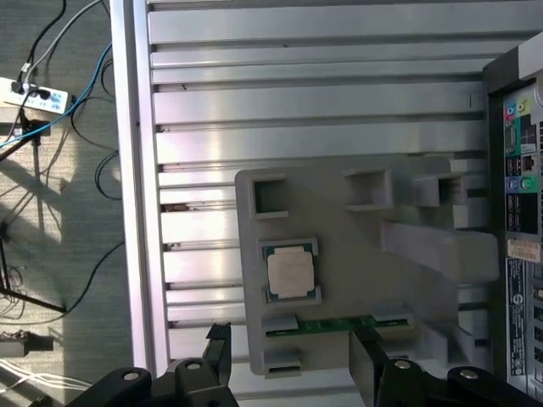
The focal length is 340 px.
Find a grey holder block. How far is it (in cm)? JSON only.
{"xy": [464, 256], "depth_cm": 19.8}
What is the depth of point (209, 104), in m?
0.333
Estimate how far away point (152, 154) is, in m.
0.332
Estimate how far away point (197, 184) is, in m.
0.336
